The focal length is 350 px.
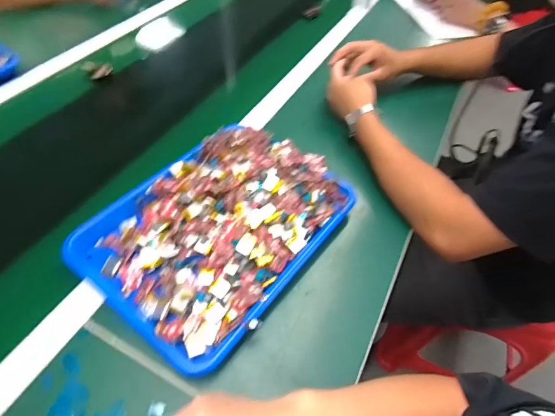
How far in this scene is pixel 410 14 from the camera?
0.939 m

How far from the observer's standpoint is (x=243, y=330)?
380mm

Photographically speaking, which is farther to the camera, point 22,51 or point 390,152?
point 22,51

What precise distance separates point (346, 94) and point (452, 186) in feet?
0.788

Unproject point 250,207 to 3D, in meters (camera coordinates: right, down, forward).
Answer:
(-0.035, -0.001, 0.465)

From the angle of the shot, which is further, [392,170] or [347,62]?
[347,62]

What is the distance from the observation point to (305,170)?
0.529m

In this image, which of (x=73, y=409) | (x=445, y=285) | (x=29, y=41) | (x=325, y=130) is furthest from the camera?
(x=29, y=41)

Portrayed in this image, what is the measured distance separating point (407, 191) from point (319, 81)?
31.2 centimetres

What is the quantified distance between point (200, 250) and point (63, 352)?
18.3 centimetres

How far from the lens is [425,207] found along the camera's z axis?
18.64 inches

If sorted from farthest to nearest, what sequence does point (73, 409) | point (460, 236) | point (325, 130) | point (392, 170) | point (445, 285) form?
point (445, 285) > point (325, 130) > point (392, 170) > point (460, 236) > point (73, 409)

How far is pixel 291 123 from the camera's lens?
64.8 cm

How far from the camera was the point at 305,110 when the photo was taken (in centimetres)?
65.8

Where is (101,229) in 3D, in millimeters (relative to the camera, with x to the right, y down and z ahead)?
(-229, 28, 462)

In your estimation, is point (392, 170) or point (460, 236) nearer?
point (460, 236)

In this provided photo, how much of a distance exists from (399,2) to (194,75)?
733 mm

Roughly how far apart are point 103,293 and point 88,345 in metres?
0.056

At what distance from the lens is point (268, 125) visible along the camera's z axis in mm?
640

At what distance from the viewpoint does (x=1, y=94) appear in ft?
2.203

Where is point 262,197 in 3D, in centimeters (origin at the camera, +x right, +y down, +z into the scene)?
(-2.0, -1.4, 47.4)

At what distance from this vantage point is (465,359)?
1.020 meters

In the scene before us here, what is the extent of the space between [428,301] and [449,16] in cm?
71.7
